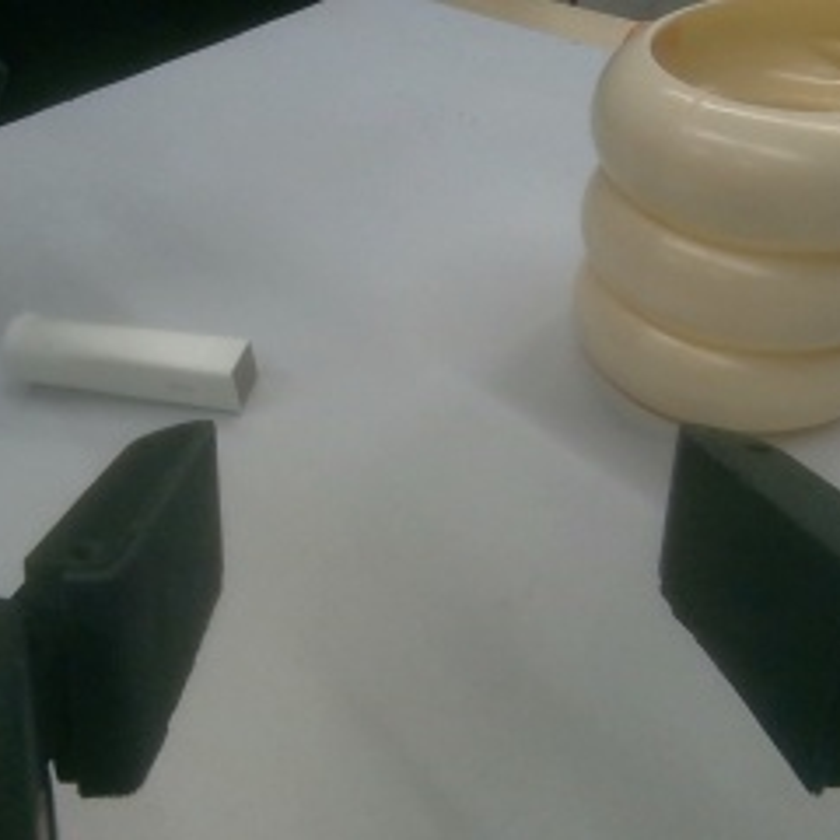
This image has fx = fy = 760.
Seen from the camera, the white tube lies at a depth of 0.265 m.
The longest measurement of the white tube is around 0.092 m.
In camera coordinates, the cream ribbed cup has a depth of 0.179 m.
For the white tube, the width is 0.025 m.
